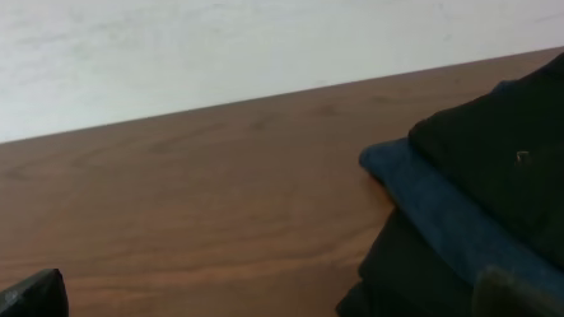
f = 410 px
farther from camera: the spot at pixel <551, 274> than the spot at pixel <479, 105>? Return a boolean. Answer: False
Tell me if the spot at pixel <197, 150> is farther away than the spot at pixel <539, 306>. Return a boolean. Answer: True
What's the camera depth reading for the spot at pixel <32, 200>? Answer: Looks like 46.3 centimeters.
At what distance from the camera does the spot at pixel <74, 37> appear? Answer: Around 53.4 centimeters.
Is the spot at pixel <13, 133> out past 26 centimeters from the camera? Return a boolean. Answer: True
